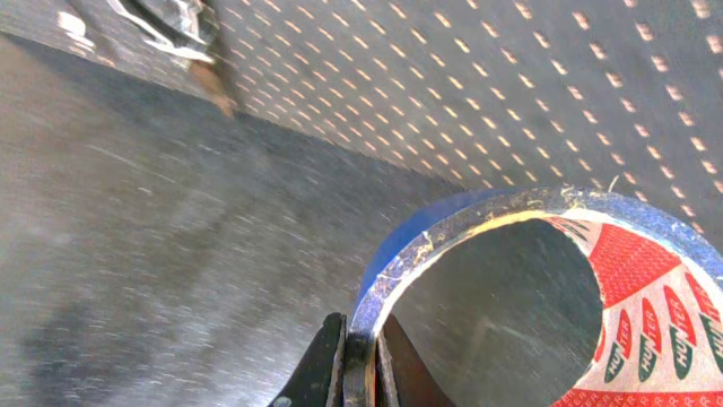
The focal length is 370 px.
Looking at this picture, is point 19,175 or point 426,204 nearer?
point 426,204

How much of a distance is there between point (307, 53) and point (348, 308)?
0.185 m

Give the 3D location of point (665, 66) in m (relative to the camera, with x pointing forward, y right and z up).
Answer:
(0.169, 0.141, 0.065)

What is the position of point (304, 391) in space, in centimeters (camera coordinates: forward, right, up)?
(6.3, -0.9, -3.2)

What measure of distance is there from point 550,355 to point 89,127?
0.465 m

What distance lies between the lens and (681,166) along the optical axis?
208 millimetres

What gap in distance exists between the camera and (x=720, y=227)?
231 millimetres

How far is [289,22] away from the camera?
0.247 m

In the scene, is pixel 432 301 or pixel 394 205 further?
pixel 394 205

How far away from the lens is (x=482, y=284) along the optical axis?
0.261m

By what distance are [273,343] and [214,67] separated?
0.238 m

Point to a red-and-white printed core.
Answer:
(418, 236)

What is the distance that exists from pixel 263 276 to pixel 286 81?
15.6cm

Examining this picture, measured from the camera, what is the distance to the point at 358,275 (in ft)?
0.905

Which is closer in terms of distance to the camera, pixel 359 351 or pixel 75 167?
pixel 359 351

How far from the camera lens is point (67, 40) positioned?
41.1 centimetres

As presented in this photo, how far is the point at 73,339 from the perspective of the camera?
0.935 ft

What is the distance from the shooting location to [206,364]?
0.865 feet
